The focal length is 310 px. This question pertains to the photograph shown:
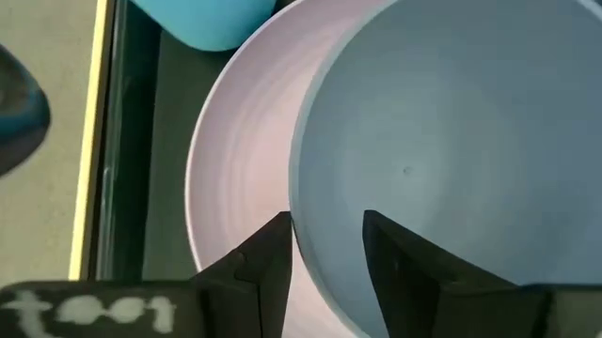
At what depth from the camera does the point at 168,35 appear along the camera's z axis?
194 millimetres

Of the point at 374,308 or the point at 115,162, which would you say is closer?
the point at 374,308

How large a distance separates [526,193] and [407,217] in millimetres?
53

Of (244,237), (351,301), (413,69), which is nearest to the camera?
(351,301)

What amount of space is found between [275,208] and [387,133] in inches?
2.86

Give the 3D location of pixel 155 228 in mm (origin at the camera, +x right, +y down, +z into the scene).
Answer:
(-93, 36, 192)

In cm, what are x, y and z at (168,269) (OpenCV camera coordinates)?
(-8.5, 6.2, 19.1)

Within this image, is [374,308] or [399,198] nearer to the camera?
[374,308]

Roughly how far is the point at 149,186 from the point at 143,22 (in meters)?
0.10

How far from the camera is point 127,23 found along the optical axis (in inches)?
7.44

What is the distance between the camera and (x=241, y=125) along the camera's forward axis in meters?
0.17

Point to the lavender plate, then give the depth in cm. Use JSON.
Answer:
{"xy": [239, 169], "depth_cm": 16.9}

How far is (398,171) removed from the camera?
0.15 metres

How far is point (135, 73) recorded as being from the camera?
7.56 inches

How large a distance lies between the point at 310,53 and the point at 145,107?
11.0cm

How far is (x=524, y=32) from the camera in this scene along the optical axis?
0.11 meters

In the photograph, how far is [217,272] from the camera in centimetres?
6.3

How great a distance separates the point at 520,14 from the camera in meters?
0.11
